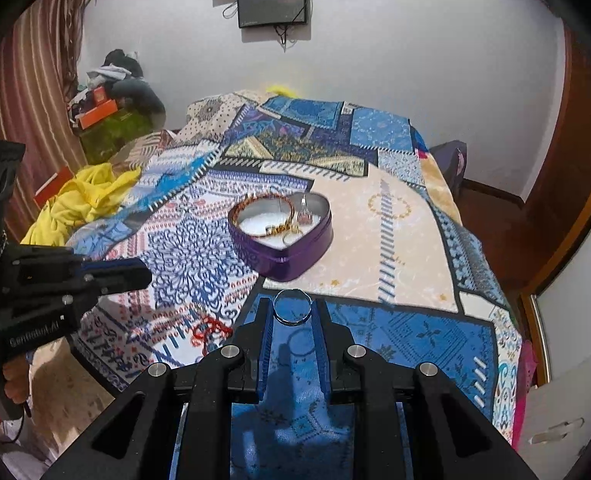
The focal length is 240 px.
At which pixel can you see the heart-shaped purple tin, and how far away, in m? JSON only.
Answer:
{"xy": [296, 251], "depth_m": 0.182}

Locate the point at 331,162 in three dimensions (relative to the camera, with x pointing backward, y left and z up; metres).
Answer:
(-0.355, -0.057, 0.121)

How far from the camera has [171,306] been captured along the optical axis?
0.179 meters

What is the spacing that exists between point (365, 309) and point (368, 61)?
1442mm

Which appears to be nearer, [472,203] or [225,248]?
[225,248]

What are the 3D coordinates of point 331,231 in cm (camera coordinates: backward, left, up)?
(-22.6, -3.5, 0.8)

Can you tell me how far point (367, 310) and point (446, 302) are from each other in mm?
69

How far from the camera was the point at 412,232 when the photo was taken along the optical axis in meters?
0.227

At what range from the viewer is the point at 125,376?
0.385 feet

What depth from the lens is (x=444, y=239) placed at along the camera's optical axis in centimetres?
22.0

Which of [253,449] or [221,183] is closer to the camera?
[253,449]

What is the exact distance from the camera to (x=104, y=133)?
3.513ft

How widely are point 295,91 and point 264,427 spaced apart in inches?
60.67

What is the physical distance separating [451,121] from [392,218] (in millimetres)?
1483

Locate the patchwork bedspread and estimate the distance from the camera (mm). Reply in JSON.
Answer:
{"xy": [392, 232], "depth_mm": 229}

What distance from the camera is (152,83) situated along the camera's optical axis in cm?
123.4

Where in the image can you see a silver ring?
[293, 307]

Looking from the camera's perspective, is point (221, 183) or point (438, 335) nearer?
point (438, 335)

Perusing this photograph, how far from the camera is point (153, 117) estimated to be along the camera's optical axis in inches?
56.32

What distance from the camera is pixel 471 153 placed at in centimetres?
125.8
